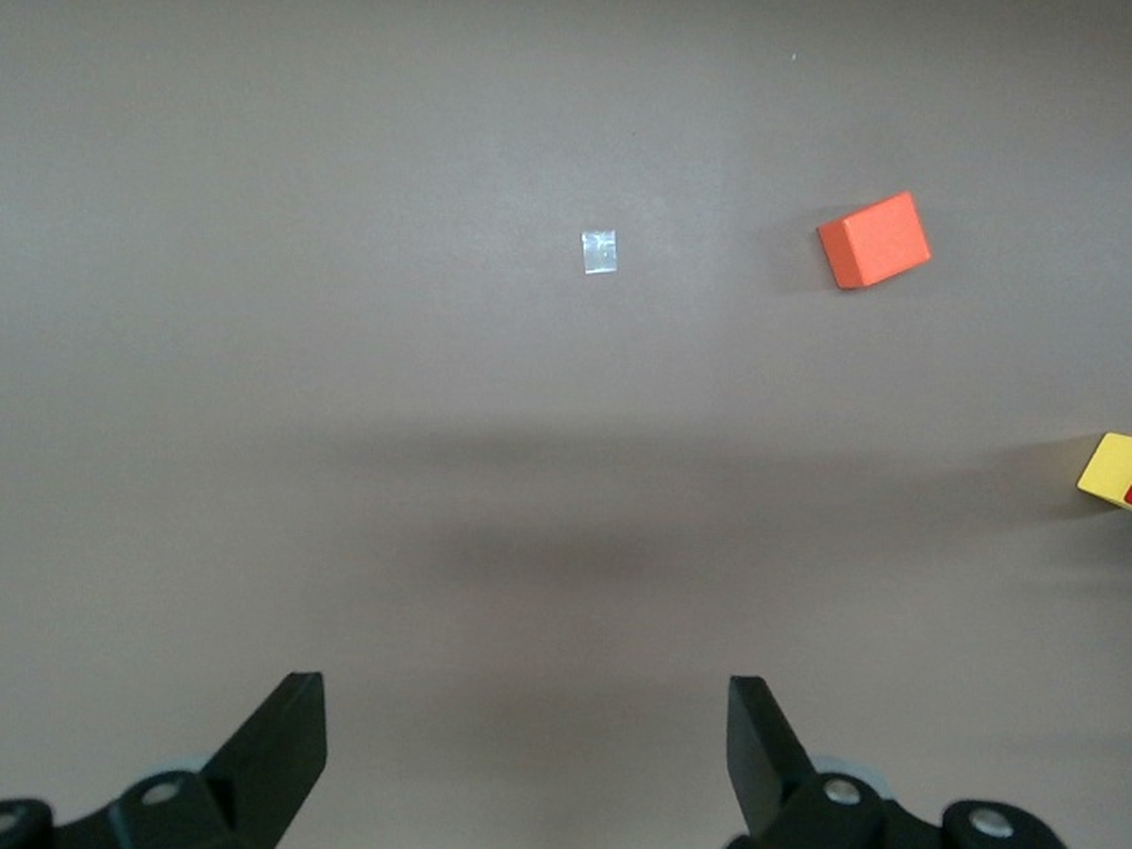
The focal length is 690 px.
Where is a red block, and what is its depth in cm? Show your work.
Pixel: (878, 239)
Endpoints: (862, 209), (889, 277)
Apparent size = √((889 - 862)² + (277 - 209)²) = 73 px
Physical size ≈ 4.9 cm
Depth = focal length · physical size / apparent size = 690 · 4.9 / 73 = 46.3 cm
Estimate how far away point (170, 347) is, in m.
0.51
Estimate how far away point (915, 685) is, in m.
0.57
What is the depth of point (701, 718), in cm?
57.1
